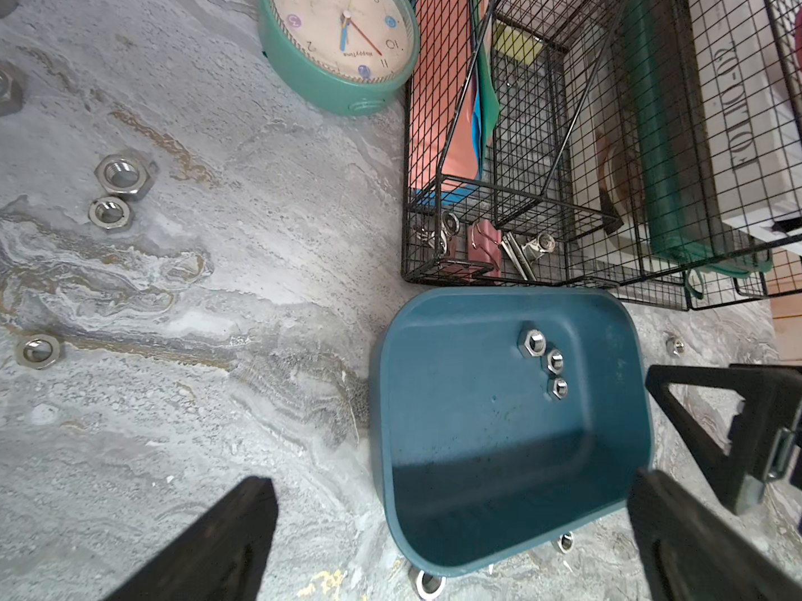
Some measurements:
With the camera unmoved, the horizontal direction the shiny nut seen at [123, 176] must move in to be centred is right.
Going from the small silver nut seen at [37, 354] to the shiny nut seen at [123, 176] in camera left/right, up/down and forward/back terms: 2 centimeters right, 10 centimeters up and 3 centimeters forward.
